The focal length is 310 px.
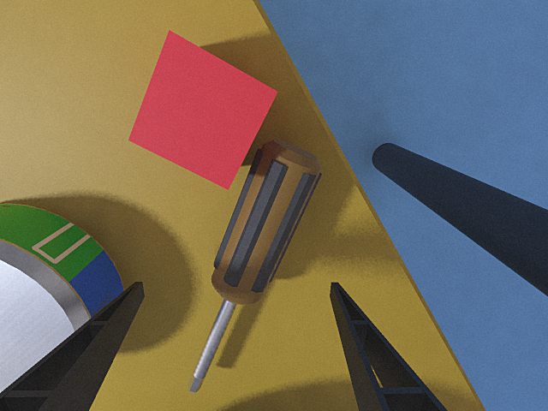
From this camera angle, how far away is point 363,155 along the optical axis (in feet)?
3.129

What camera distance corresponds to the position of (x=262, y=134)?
0.414 feet

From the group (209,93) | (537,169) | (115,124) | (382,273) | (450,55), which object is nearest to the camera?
(209,93)

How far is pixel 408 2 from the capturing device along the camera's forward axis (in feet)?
2.682

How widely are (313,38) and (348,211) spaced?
2.770ft

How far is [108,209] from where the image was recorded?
137 mm

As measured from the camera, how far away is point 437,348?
0.538 ft

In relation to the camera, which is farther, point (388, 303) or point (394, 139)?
point (394, 139)

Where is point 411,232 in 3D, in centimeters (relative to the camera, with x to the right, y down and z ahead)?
(45.8, 9.0, 104.2)

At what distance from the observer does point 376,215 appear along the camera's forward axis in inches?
5.50

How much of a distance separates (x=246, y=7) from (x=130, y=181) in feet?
0.269

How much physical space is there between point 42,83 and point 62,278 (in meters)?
0.075

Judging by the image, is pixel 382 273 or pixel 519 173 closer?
pixel 382 273

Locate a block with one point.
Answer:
(200, 111)

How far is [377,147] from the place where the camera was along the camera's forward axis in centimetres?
94.6

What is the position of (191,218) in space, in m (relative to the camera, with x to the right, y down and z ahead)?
(-0.037, 0.006, 0.139)

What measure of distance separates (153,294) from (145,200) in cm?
4.8

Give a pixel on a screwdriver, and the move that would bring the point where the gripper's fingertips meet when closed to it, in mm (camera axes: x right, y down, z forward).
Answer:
[258,235], offset (8, -22, -7)

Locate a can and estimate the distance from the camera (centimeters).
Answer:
[46,284], 11.0 centimeters

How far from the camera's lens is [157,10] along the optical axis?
111mm
